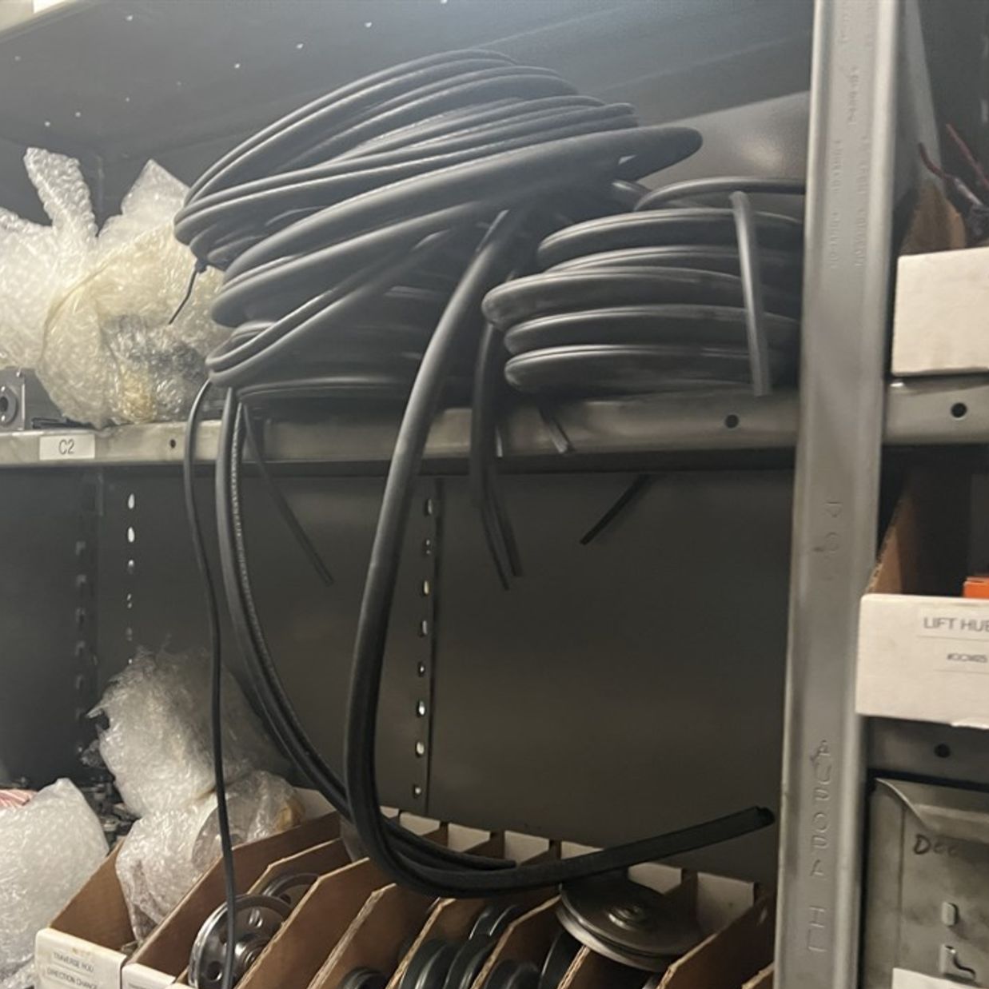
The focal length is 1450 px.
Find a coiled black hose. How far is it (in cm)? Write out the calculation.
Pixel: (392, 327)
Edge pixels: (379, 862), (410, 63)
Apparent span = sqrt((410 - 379)**2 + (862 - 63)**2) = 800 px
Real span ~ 70.9 cm
Depth = focal length * real span / apparent span = 1450 * 70.9 / 800 = 128.5 cm
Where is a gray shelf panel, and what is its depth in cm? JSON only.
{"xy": [375, 435], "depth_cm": 139.6}
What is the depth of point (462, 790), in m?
1.96
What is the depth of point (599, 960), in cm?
145.5
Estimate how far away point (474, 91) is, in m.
1.28
